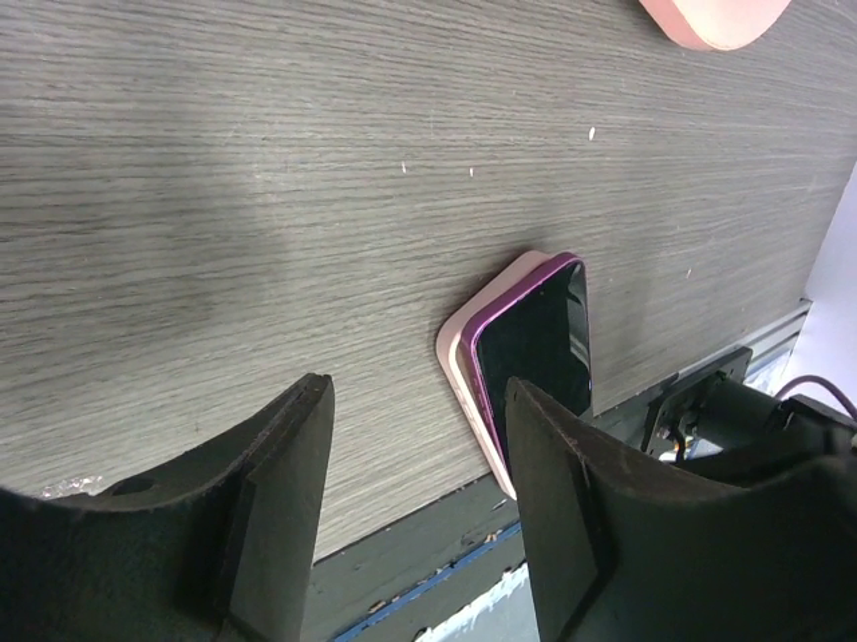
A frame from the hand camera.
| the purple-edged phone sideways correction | right: 4.9 centimeters |
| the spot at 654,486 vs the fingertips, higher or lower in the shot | lower |
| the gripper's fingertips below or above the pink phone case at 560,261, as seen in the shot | below |
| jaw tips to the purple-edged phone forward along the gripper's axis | 6.9 centimeters |
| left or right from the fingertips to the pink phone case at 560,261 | right |
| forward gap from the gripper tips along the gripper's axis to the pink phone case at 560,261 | 9.1 centimeters |
